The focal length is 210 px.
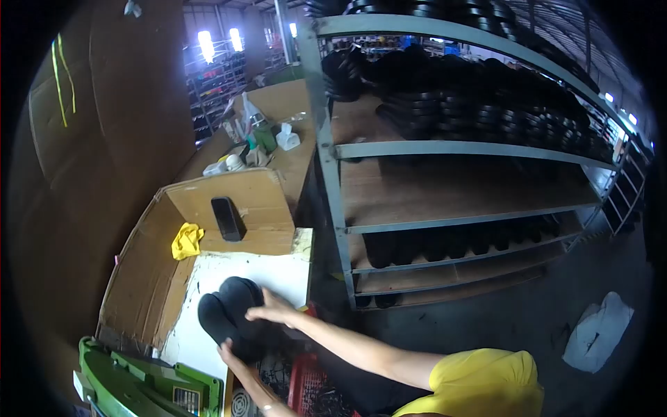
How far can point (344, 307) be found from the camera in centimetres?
129.8

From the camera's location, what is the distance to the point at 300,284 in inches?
22.49

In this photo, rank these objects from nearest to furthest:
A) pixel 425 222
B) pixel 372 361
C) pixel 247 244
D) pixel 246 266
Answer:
pixel 372 361 < pixel 425 222 < pixel 246 266 < pixel 247 244

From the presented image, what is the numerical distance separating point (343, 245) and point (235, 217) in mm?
364

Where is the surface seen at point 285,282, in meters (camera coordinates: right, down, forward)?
(-0.140, 0.194, 0.580)

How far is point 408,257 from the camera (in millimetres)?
724

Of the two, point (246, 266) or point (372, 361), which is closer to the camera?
point (372, 361)

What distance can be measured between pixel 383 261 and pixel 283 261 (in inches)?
13.54

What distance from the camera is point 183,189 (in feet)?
2.041

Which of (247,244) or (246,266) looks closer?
(246,266)

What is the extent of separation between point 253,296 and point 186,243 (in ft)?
1.468

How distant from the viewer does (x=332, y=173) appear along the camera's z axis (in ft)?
1.377

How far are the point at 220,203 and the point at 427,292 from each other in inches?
41.93

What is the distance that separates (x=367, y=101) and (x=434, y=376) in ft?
2.283

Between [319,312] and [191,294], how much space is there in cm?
88.5

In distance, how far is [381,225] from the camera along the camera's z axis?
1.793ft

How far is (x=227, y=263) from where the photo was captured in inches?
25.71

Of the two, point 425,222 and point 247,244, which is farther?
point 247,244

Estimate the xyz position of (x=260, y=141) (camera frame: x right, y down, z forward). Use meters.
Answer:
(-0.421, -0.414, 1.111)

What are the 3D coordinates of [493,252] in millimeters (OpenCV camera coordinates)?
(669, 164, 709)

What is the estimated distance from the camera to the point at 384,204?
627 millimetres

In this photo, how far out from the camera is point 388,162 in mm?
754

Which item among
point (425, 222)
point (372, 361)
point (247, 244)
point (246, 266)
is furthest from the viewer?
point (247, 244)
